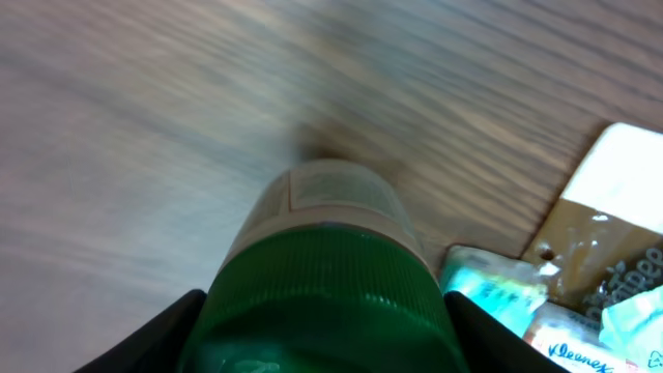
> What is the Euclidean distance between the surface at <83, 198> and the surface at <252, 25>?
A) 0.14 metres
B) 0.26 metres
A) 0.14 metres
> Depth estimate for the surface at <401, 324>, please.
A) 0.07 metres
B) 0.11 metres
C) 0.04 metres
A) 0.07 metres
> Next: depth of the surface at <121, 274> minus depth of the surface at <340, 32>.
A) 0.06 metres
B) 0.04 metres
A) 0.06 metres
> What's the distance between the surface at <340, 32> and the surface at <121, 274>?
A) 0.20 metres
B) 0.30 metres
A) 0.20 metres
